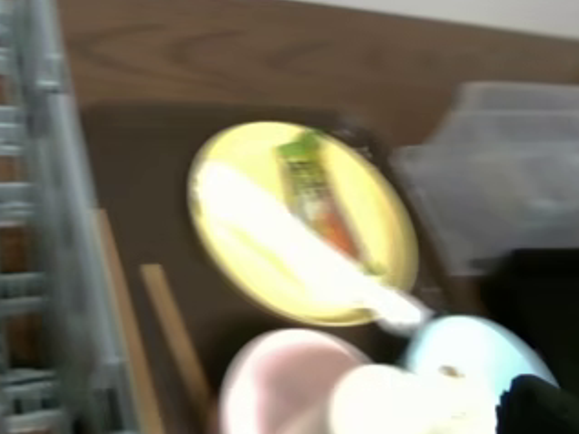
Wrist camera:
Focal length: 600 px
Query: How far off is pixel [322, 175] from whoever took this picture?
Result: 49.9 cm
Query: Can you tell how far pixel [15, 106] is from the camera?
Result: 40.0 cm
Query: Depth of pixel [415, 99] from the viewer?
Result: 66.9 cm
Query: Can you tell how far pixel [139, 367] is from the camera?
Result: 35.6 cm
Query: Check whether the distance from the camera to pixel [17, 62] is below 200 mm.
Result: no
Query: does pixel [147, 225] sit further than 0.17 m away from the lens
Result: yes
